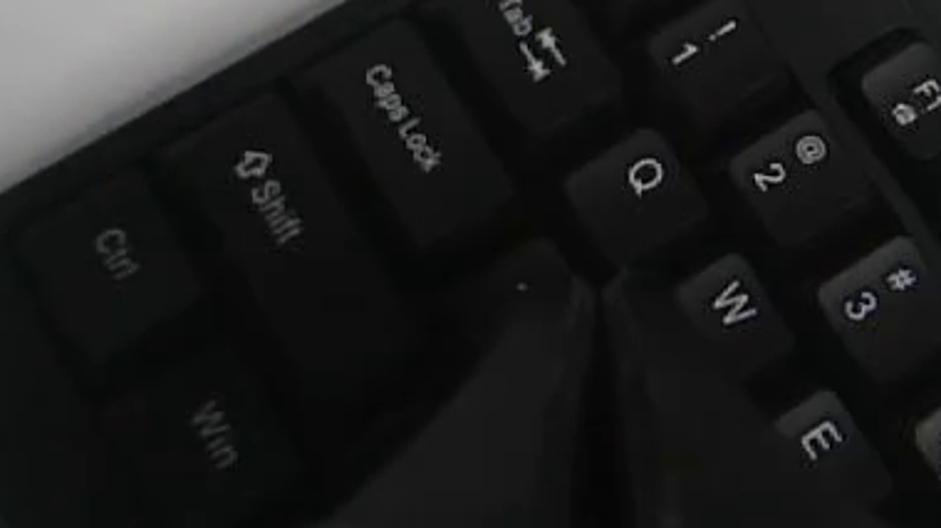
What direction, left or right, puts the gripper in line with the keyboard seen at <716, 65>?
My answer: right.
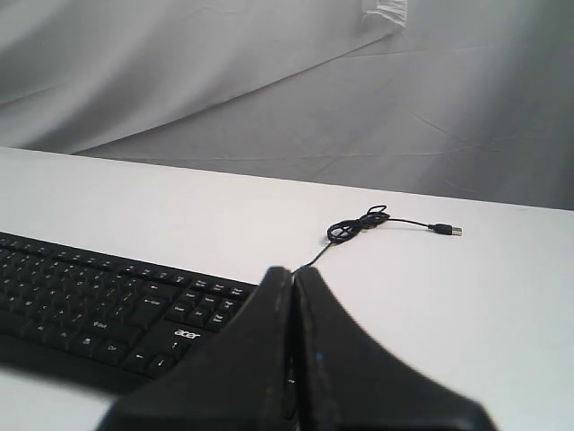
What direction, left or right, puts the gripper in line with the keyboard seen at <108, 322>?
My answer: left.
